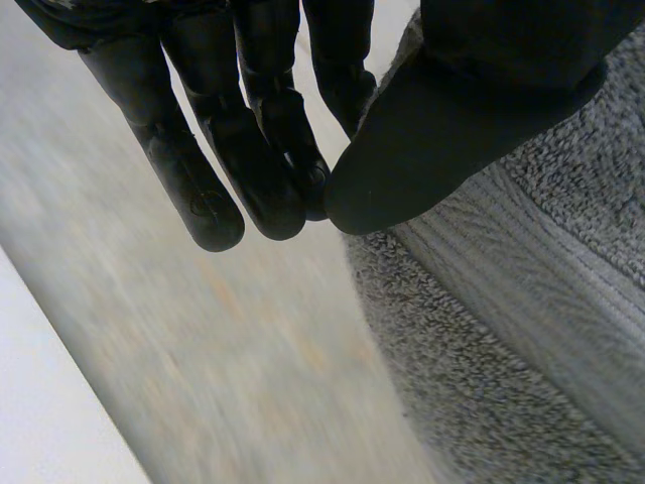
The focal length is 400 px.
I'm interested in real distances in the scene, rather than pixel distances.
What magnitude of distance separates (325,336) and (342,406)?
0.348 ft

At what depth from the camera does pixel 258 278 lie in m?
0.604

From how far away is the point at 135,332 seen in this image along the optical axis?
0.598m

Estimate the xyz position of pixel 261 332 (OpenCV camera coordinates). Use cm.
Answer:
(-9.3, 13.1, 59.6)

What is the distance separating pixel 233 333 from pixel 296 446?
0.623 ft

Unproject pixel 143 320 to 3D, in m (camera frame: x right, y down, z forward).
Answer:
(-0.274, 0.114, 0.600)

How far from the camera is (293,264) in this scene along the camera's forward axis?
23.84 inches

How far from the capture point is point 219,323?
0.598 metres

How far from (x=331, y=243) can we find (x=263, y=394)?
24.7cm

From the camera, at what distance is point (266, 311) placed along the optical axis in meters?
0.599

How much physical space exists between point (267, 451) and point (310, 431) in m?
0.070

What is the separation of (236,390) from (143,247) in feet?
0.856

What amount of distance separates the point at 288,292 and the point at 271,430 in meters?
0.203

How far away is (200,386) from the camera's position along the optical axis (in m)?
0.589

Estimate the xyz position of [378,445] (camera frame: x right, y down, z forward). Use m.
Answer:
(0.080, 0.293, 0.576)

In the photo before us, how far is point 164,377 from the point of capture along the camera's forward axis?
591mm

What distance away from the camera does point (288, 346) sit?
0.593 m

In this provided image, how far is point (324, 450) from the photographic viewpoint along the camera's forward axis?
57.7 centimetres
